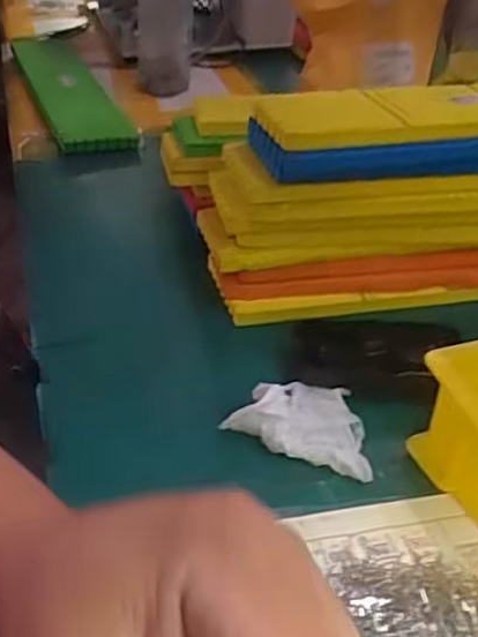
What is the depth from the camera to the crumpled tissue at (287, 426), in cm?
42.4
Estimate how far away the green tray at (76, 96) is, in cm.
87.3
